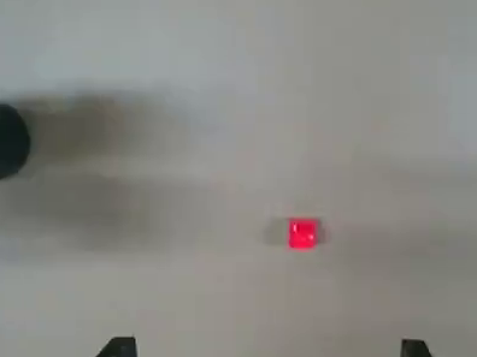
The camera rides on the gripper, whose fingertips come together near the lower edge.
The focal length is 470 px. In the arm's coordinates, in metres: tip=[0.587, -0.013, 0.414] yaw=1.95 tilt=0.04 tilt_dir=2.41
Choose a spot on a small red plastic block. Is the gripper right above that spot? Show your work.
Small red plastic block: at (302, 228)
Where the gripper would land: (282, 200)
Error right in the picture ≈ 0.023 m
Error up in the picture ≈ -0.031 m
Picture right, in the arm's axes = (cos(yaw), sin(yaw)) = (cos(1.95), sin(1.95)) = (-0.370, 0.929)
Picture up, in the arm's axes = (-sin(yaw), cos(yaw)) = (-0.929, -0.370)
Move = error right × picture right + error up × picture up = 0.023 × (-0.370, 0.929) + (-0.031) × (-0.929, -0.370) = (0.020, 0.033) m
New position = tip + move = (0.587, -0.013) + (0.020, 0.033) = (0.607, 0.020) m
Distance to move = √(0.020² + 0.033²) = 0.039 m
Lined up (within 0.02 m)? 0.039 ≥ 0.02, so no
